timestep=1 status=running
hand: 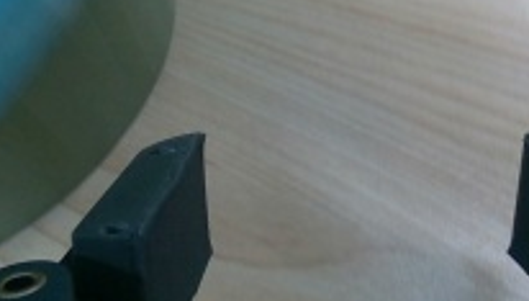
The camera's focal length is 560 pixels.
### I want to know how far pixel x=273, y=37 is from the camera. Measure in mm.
About 174 mm.

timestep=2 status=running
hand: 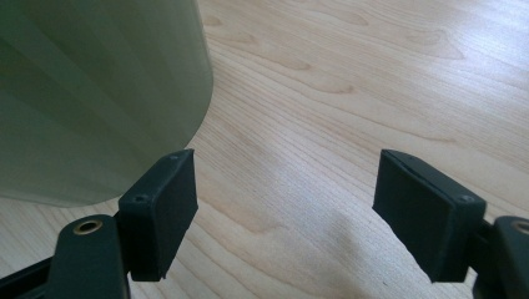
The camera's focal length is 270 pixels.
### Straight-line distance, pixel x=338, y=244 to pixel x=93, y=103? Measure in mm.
About 129 mm.

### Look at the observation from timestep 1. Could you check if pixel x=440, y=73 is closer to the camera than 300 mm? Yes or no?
Yes.

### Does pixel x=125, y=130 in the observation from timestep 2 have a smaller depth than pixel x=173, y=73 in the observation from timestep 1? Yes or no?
Yes.

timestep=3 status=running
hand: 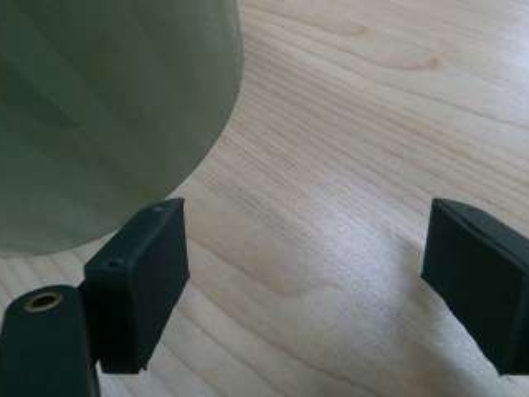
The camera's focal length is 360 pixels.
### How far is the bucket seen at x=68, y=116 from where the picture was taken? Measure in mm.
About 88 mm.

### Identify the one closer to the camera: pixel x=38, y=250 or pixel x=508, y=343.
Pixel x=508, y=343.

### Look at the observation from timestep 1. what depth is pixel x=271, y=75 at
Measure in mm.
About 167 mm.

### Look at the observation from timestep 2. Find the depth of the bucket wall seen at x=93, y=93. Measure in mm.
About 103 mm.

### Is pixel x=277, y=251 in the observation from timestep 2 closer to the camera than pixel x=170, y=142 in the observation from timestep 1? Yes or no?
No.

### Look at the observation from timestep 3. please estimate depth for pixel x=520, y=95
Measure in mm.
About 131 mm.

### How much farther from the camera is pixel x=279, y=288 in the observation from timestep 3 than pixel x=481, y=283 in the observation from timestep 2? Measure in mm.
54 mm.

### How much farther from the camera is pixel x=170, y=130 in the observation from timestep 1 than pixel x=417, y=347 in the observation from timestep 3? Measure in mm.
59 mm.

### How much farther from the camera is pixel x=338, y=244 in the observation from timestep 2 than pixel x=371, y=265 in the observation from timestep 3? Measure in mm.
22 mm.

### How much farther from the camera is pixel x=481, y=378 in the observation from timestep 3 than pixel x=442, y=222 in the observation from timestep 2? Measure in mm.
31 mm.

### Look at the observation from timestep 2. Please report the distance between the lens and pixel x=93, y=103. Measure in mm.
About 105 mm.

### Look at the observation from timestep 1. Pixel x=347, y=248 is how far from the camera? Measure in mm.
About 137 mm.

